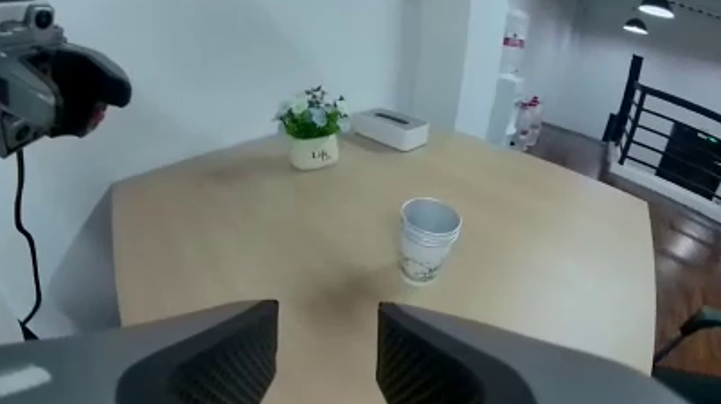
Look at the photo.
The cup less wide than 6 inches? Format: JSON Answer: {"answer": true}
So how far away from us is the cup in this picture in inches? Format: JSON Answer: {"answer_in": 12.2}
